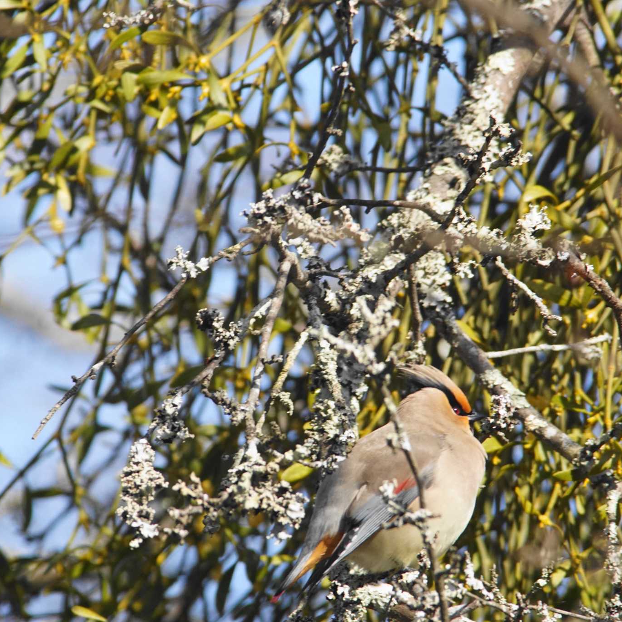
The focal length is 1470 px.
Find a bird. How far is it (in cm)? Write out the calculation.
Pixel: (383, 464)
Opposite edges: (275, 602), (469, 404)
Size in pixels = √((469 − 275)² + (602 − 404)²) = 277 px
Actual size ≈ 17.6 cm
Depth = focal length × actual size ÷ size in pixels = 1470 × 17.6 ÷ 277 = 93.4 cm
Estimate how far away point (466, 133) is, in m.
0.919
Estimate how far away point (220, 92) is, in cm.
90.0
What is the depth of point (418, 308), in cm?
86.9
